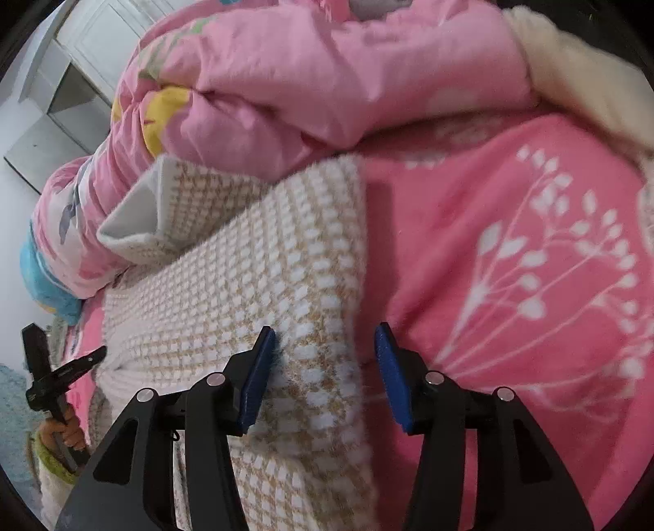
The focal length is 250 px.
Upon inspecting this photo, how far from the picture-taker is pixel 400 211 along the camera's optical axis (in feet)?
0.551

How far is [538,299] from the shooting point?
0.099 meters

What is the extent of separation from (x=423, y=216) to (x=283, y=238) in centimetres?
9.3

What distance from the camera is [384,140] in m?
0.219

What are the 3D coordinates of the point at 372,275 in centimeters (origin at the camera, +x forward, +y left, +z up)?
(15.3, -3.0, -0.4)

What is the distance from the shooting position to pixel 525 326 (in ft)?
0.318

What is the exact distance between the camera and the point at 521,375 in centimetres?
8.8

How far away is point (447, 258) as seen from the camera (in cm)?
13.2

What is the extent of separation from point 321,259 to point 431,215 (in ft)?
0.260

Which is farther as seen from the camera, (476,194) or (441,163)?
(441,163)

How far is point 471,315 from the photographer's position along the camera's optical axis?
11.2 centimetres

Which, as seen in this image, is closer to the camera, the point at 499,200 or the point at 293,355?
the point at 293,355

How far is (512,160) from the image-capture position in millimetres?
140

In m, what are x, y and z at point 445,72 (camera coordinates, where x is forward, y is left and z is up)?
(0.144, -0.100, 0.163)

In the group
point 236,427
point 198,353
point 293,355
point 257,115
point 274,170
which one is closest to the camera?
point 236,427

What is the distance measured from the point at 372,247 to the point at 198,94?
0.786 feet

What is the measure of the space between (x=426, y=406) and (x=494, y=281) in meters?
0.084
